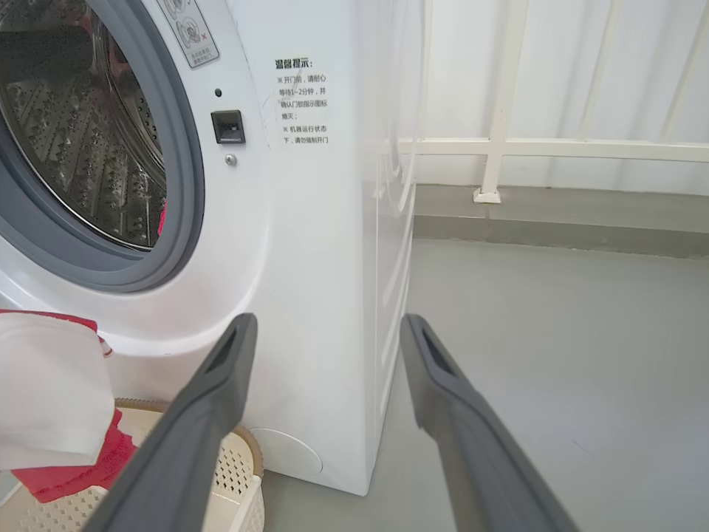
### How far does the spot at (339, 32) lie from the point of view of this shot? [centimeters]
19.6

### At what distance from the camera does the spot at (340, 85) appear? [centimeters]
20.9

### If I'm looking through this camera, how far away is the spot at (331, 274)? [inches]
10.8

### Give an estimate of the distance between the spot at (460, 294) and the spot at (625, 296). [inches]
14.0

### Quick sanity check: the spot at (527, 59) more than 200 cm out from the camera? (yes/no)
No.

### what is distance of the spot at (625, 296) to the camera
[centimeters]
85.4

